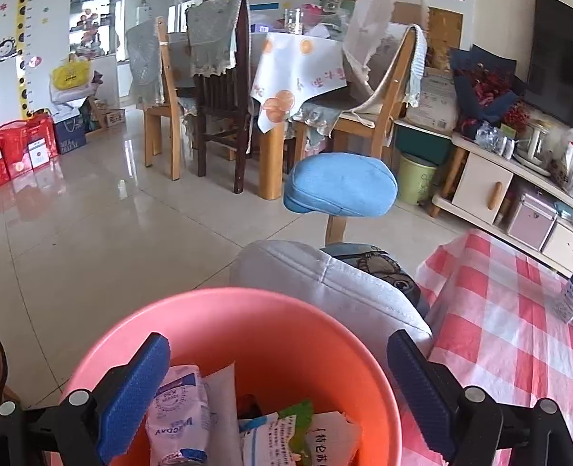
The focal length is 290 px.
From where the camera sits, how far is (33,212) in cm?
124.3

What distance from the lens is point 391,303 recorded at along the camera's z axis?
0.280m

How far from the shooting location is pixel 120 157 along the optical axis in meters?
1.898

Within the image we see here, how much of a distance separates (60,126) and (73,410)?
2.942m

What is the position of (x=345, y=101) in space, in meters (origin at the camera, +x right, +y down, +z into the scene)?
(0.278, -0.625, 1.278)

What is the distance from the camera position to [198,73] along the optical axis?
1152 millimetres

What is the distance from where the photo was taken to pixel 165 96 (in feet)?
4.236

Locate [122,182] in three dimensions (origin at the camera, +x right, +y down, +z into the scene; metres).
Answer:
(-0.974, -0.315, 1.543)

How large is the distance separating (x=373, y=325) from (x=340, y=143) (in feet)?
5.714

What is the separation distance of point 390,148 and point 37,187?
234.0cm

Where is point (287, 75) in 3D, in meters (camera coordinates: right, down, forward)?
(0.007, -0.645, 1.074)

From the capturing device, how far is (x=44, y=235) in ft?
3.523

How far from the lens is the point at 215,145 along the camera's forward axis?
6.185 ft

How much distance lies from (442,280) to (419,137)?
1.070 meters

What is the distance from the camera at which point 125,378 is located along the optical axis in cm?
7.4

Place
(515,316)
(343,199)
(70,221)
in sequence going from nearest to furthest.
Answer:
(515,316), (343,199), (70,221)

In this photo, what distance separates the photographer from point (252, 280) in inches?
13.83

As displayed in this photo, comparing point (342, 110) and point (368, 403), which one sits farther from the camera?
point (342, 110)

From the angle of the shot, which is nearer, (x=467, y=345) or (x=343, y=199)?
(x=467, y=345)

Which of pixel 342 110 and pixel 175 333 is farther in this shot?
pixel 342 110

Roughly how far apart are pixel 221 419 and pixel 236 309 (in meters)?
0.088

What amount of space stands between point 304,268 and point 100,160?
2193 mm

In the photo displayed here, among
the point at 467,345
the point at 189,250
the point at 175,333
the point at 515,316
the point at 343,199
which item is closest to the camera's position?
the point at 175,333
